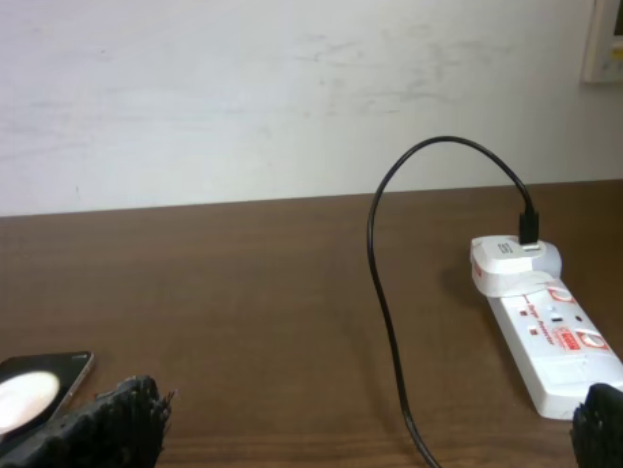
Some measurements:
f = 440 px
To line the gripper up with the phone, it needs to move 26.0 cm to the left.
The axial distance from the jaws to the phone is 17.5 cm.
